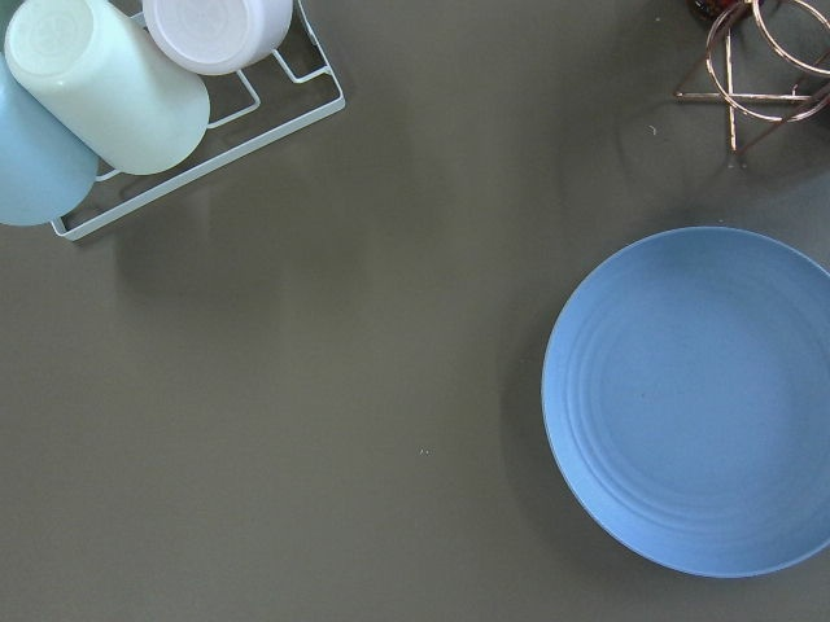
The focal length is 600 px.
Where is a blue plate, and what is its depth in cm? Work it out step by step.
Pixel: (687, 372)
Edge pixels: (686, 228), (686, 570)
Size in pixels = 570 - 228 = 342 px
Actual size ~ 22.4 cm
Distance = focal length * actual size / size in pixels = 600 * 22.4 / 342 = 39.3 cm
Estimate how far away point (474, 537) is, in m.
0.412
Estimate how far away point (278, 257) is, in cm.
43.9
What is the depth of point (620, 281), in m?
0.416
